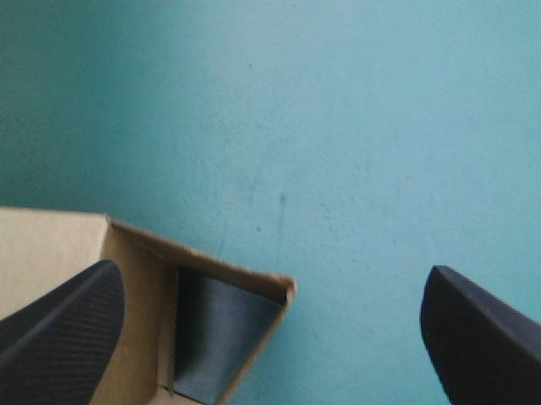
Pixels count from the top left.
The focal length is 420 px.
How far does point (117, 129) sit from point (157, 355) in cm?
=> About 21.9 centimeters, straight-line.
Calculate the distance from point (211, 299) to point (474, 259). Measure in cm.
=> Approximately 25.1 centimeters.
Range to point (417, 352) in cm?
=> 37.7 centimeters or so.
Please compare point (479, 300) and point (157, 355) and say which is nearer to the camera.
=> Point (479, 300) is closest.
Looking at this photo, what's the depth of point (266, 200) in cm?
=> Looks like 40.8 centimeters.
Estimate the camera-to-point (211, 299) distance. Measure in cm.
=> Point (211, 299) sits about 38.3 centimeters away.
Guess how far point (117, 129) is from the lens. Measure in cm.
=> It's 42.1 centimeters away.
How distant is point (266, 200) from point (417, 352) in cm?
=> The distance is about 19.3 centimeters.
